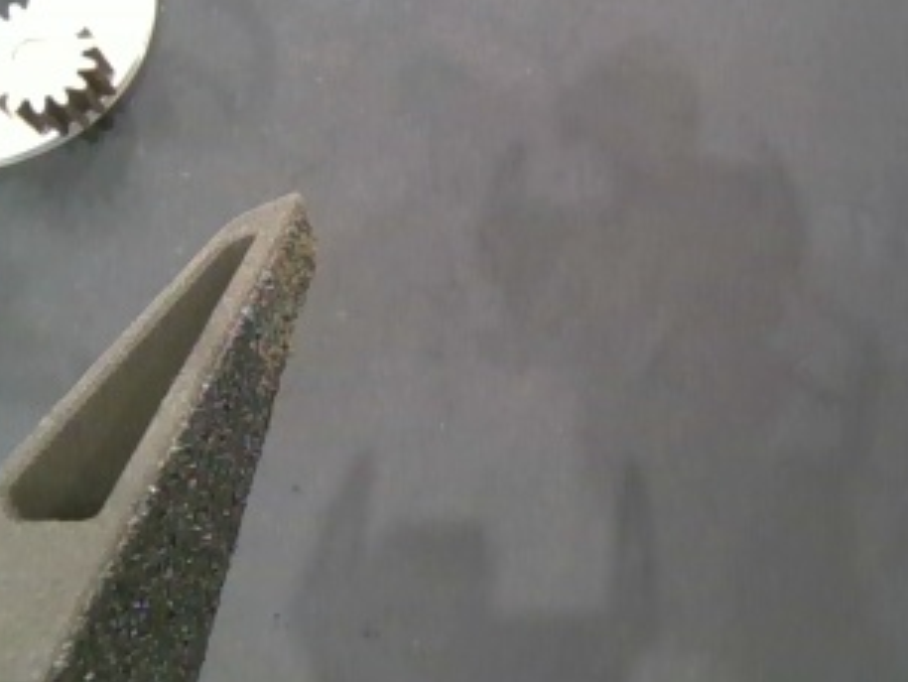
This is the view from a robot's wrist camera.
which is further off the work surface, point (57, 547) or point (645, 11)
point (57, 547)
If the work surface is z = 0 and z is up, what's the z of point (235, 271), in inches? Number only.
10.4
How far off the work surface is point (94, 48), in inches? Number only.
0.9
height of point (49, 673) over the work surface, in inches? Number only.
11.7
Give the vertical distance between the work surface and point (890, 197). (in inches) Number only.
0.0
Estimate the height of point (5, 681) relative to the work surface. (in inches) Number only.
11.8
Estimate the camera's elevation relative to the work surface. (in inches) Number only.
14.7
